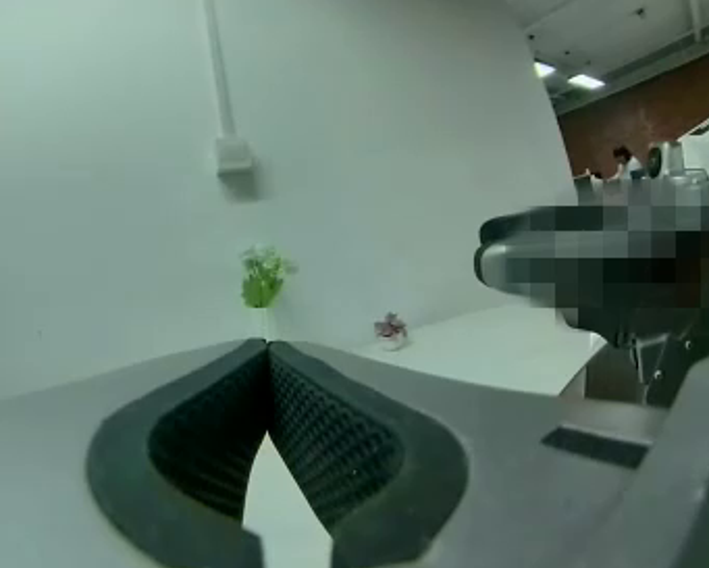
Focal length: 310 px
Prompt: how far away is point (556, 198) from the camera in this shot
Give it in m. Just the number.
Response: 1.615

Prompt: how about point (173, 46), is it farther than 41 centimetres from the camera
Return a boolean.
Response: true

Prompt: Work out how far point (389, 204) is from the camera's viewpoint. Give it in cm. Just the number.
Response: 97.9

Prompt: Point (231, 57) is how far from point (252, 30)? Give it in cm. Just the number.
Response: 13.1

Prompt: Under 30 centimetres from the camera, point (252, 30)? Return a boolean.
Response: false

